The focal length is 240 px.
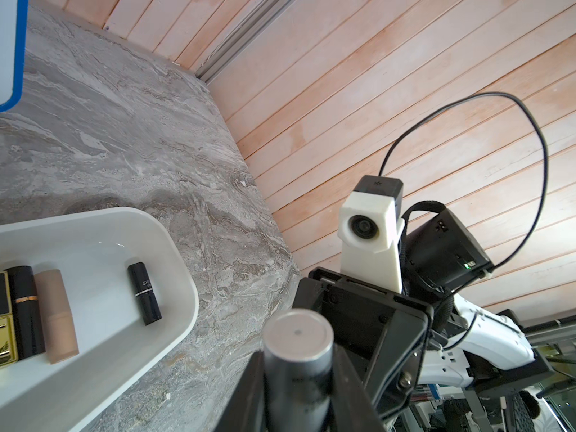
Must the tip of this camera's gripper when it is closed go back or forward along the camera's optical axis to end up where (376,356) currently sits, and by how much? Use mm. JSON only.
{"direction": "forward", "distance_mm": 49}

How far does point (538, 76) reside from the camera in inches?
20.14

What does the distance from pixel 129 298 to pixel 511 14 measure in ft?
2.85

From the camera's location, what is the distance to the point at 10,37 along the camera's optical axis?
191 millimetres

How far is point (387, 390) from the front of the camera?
0.457ft

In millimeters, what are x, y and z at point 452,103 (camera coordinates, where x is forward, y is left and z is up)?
(558, -387, 246)

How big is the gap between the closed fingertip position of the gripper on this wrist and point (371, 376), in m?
0.07

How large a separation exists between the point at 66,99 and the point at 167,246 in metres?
0.25

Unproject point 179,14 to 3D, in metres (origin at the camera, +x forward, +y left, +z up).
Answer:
(0.547, 0.235, 0.412)

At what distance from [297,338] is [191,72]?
2.570ft

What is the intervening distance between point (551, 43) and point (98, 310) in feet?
3.00

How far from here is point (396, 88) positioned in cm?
60.3

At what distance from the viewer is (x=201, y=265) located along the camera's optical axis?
0.43 meters

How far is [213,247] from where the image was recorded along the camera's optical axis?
474 mm

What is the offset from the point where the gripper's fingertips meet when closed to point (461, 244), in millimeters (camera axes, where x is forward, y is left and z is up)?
(115, -151, 28)

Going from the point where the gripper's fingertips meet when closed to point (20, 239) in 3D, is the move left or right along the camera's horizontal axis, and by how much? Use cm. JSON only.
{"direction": "left", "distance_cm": 23.8}

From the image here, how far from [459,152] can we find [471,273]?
49.3 centimetres

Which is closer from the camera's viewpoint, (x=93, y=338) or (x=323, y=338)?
(x=323, y=338)

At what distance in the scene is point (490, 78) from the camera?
54.0cm

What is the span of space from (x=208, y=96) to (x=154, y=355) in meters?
0.65

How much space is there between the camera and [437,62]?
566 mm

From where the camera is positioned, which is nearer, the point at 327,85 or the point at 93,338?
the point at 93,338

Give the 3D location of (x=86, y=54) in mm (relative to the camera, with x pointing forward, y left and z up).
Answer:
(420, 334, 250)

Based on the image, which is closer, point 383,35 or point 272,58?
point 383,35

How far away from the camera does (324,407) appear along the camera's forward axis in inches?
3.16

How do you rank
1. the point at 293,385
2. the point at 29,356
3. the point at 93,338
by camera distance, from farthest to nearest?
the point at 93,338 → the point at 29,356 → the point at 293,385

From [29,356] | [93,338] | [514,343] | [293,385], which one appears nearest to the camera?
[293,385]
